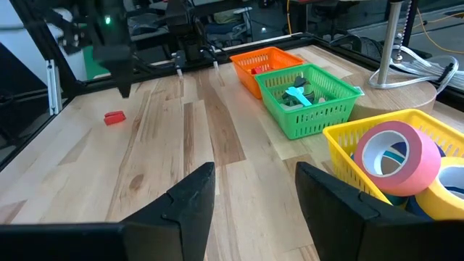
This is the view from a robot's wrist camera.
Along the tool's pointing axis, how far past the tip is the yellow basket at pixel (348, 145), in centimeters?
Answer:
Roughly 15.0 centimeters ahead of the tips.
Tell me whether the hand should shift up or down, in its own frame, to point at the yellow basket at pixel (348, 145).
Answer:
The gripper should go down.
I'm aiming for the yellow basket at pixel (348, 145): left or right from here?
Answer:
Right, that's it.
